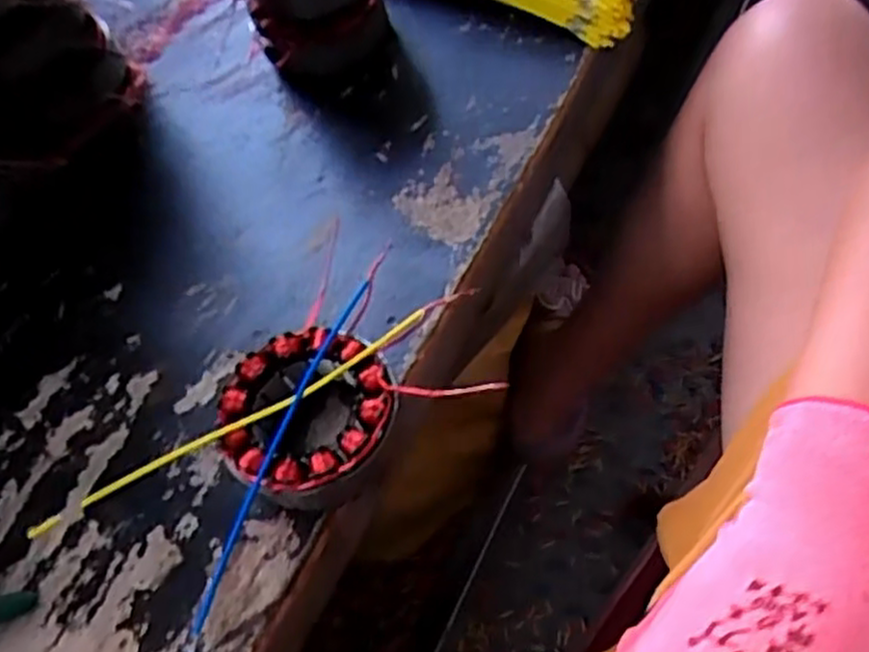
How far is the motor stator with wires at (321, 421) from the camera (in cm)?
38.1
